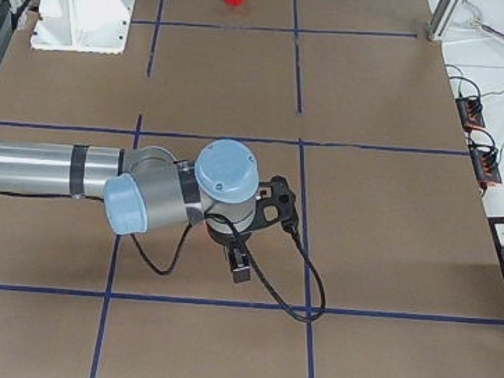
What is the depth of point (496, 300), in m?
1.018
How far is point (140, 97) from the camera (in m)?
1.323
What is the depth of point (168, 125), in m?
1.267
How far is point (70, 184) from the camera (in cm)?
74.3
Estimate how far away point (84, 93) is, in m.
1.332
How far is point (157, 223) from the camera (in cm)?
63.8
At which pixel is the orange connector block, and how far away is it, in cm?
(469, 106), 138.7 cm
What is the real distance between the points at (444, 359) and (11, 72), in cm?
120.2
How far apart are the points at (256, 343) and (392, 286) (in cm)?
30.3
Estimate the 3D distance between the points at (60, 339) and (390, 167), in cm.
81.0
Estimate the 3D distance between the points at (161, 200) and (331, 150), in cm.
70.4
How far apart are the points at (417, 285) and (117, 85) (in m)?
0.853
